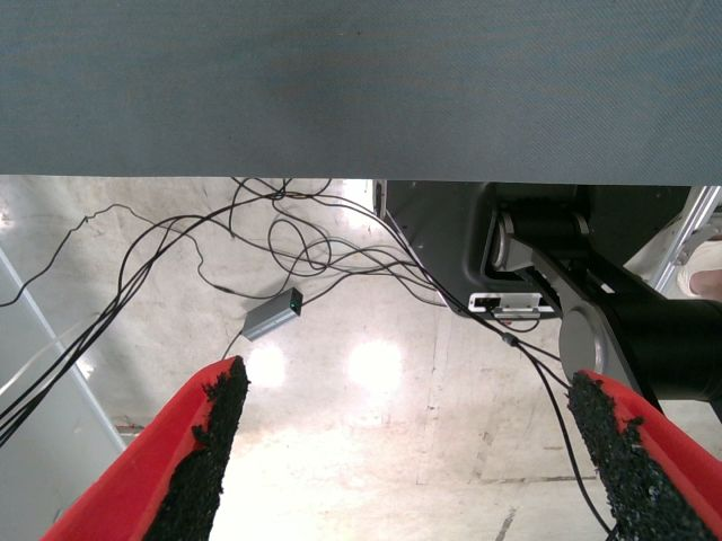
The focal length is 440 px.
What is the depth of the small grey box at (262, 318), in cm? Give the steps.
Actual size ≈ 23.7 cm
Edges: (240, 331), (302, 297)
Size in the image = √((302 − 240)² + (331 − 297)²) = 71 px
Depth = focal length × actual size ÷ size in the image = 440 × 23.7 ÷ 71 = 146.9 cm
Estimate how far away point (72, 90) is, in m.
0.182
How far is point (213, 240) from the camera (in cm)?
133.0
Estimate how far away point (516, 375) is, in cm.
174.6
